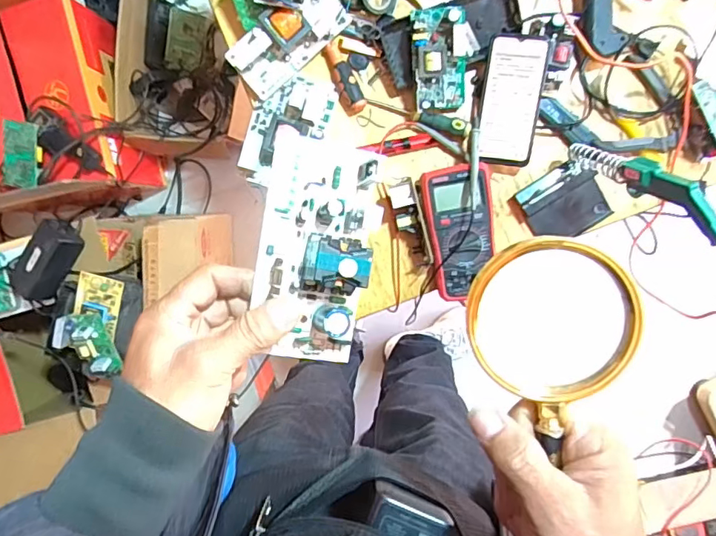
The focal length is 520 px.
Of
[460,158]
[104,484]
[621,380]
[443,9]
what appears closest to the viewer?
[104,484]

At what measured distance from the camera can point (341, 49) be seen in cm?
70.7

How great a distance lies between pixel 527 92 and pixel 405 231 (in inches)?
9.51

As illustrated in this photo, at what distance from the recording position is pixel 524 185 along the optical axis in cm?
72.0

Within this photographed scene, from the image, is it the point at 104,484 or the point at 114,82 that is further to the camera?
the point at 114,82

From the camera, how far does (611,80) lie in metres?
0.691

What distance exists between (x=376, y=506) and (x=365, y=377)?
38.23 inches

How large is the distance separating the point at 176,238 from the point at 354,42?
505mm

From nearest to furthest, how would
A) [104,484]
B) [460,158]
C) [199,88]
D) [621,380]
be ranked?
[104,484], [460,158], [199,88], [621,380]

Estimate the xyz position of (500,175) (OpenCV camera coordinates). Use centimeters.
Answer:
(20.1, -13.1, 72.9)

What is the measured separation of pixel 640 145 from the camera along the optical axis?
0.691 metres

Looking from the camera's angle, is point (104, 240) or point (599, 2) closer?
point (599, 2)

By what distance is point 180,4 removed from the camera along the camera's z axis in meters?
1.186

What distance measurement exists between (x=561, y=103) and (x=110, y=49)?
0.934 m

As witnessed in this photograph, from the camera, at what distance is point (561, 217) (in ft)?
2.370

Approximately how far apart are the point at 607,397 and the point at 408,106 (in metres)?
1.058

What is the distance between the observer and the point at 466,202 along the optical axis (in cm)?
69.0

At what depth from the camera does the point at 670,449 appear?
1.301m

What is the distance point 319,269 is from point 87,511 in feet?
0.570

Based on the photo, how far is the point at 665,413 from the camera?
4.263 ft

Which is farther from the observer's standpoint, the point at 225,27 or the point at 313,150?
the point at 225,27

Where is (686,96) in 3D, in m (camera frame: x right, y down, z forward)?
(0.420, -0.219, 0.663)

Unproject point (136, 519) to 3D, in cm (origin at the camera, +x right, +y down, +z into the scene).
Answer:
(-11.8, 13.3, 27.5)
